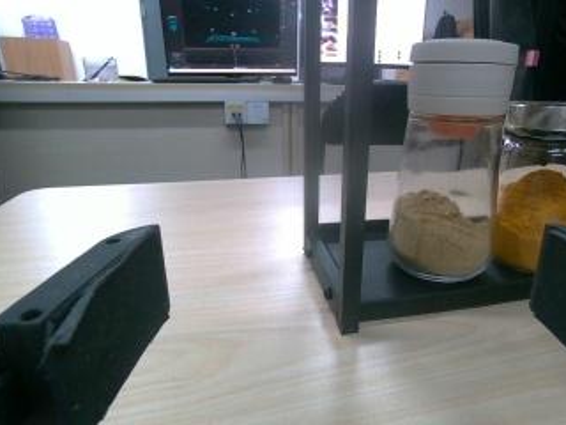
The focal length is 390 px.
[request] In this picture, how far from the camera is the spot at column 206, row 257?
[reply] Roughly 33.0 centimetres from the viewpoint.
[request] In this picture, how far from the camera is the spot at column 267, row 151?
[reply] Roughly 162.7 centimetres from the viewpoint.
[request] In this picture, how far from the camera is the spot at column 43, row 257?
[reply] Roughly 33.7 centimetres from the viewpoint.
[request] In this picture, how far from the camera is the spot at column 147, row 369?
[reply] Roughly 19.9 centimetres from the viewpoint.
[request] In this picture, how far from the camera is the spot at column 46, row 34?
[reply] Roughly 341.5 centimetres from the viewpoint.
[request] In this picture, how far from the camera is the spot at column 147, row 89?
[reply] Roughly 146.6 centimetres from the viewpoint.
